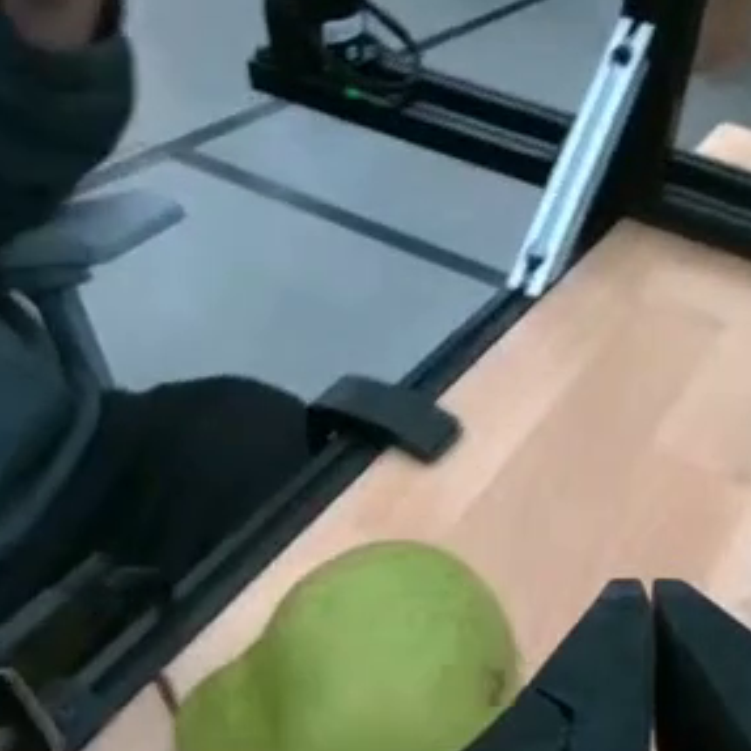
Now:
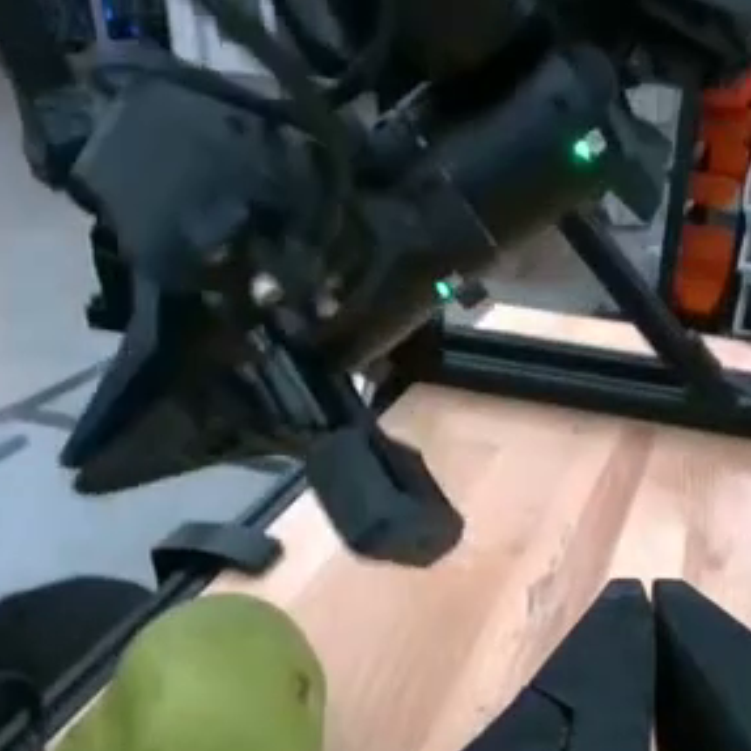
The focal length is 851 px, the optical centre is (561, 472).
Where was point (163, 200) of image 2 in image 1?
moved
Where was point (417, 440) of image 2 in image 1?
[622, 298]
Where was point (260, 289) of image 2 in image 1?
moved
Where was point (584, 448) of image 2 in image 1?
out of view
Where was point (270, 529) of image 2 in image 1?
[445, 400]
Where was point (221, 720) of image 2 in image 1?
[397, 750]
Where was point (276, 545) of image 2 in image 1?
[452, 424]
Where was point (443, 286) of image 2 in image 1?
moved
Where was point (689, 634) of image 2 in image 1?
on the gripper
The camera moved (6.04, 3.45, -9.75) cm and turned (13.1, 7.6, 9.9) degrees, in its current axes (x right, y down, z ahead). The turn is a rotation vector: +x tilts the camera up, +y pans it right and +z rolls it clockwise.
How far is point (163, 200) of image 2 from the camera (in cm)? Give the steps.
Match in image 1: it moved, so can't triangulate
Depth ~ 20.8 cm
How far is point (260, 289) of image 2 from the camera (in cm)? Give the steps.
Match in image 1: it moved, so can't triangulate
Depth ~ 21.6 cm
